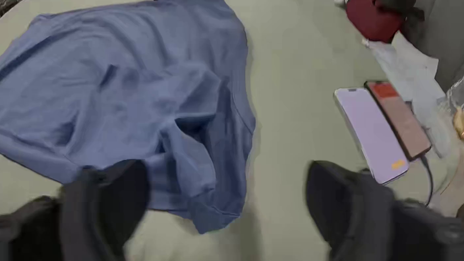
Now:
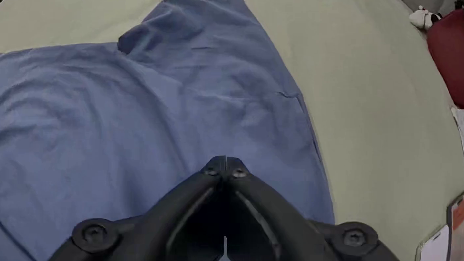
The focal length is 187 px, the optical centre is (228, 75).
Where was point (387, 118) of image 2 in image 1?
[292, 32]
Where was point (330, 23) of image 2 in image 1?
[261, 2]
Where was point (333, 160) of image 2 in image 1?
[254, 40]
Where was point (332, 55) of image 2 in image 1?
[258, 12]
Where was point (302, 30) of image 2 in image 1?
[242, 5]
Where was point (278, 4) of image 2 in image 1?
out of view
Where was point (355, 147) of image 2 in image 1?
[267, 38]
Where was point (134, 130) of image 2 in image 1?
[160, 33]
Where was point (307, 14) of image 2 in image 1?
out of view
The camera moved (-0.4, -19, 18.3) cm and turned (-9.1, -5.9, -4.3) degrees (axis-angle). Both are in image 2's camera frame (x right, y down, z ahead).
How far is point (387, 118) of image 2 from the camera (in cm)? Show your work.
Same point in image 1: (292, 32)
Lens distortion: too large to triangulate
Depth by eye ~ 16.7 cm
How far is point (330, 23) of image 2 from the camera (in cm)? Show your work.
Same point in image 1: (261, 2)
Lens distortion: too large to triangulate
Depth by eye ~ 27.1 cm
